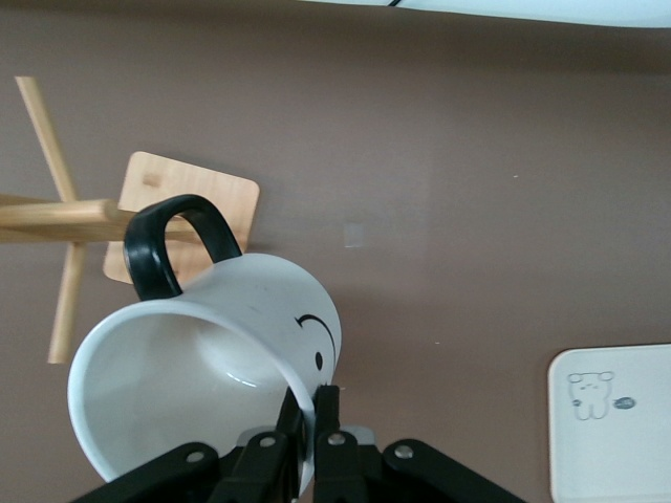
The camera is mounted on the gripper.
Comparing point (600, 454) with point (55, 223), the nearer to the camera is point (55, 223).
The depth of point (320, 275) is 19.9 inches.
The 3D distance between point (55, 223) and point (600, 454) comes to 25.2 inches.
